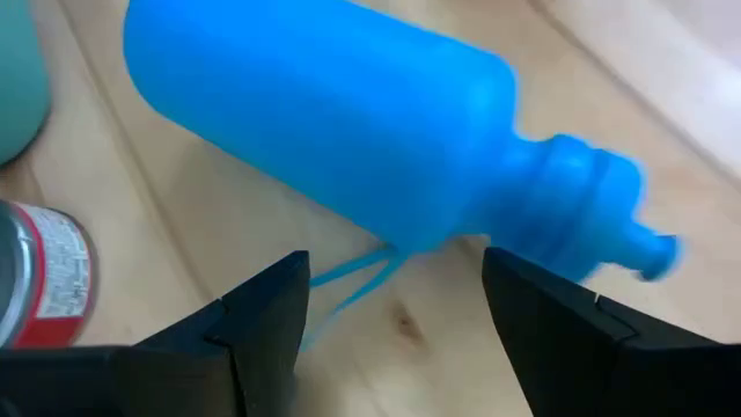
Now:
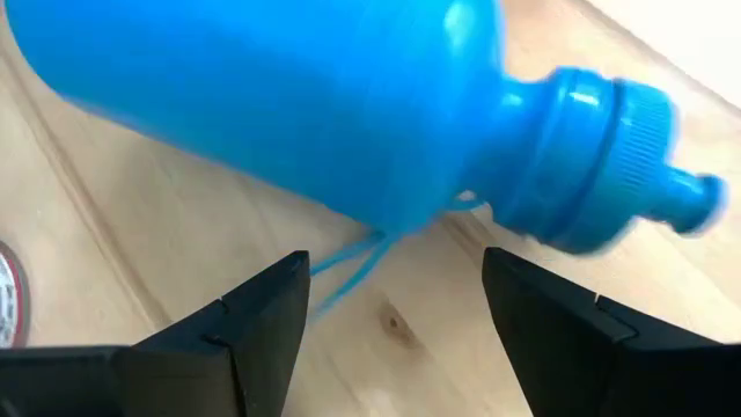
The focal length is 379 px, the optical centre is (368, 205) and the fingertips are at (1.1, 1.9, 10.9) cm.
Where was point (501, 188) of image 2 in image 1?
[502, 223]
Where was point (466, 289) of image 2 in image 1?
[470, 298]
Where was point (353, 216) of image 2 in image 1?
[372, 230]
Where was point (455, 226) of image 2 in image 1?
[463, 247]
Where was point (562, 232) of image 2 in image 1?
[549, 263]
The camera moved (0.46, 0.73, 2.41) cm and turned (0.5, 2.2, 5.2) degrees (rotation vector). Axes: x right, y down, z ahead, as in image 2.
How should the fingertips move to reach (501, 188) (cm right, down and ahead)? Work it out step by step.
Match in image 1: (502, 223)
Lens distortion: small
With the camera's turn undone = (502, 223) rotated by (-0.5, -2.2, -5.2) degrees = (487, 215)
Disparity in y = 215 - 188 = 27 px
Pixels from centre = 215 - 205 = 10 px
Depth = (focal length * move down - pixels from centre * move ahead) / disparity = (379 * 0.73 - 10 * 2.41) / 27 = (276.67 - 24.1) / 27 = 252.57 / 27 = 9.4 cm
Right of the camera = (x - centre x) * depth / focal length = (501 - 368) * 9.4 / 379 = 3.3 cm
Down from the camera = (y - centre y) * depth / focal length = (188 - 205) * 9.4 / 379 = -0.4 cm
From the fingertips = (right, down, depth) - fingertips = (3.3, -0.4, 9.4) - (1.1, 1.9, 10.9) = (2.2, -2.3, -1.5) cm
Between the fingers? no
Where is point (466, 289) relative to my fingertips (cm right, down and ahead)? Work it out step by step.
Match in image 1: (470, 298)
Lens distortion: small
With the camera's turn undone = (470, 298) rotated by (-0.5, -2.2, -5.2) degrees = (463, 292)
Disparity in x = 463 - 466 = -3 px, too small to triangulate
Depth by eye ~ 13.7 cm
Right of the camera = (x - centre x) * depth / focal length = (466 - 368) * 13.7 / 379 = 3.5 cm
Down from the camera = (y - centre y) * depth / focal length = (289 - 205) * 13.7 / 379 = 3.0 cm
From the fingertips = (right, down, depth) - fingertips = (3.5, 3.0, 13.7) - (1.1, 1.9, 10.9) = (2.4, 1.1, 2.8) cm
Between the fingers? no
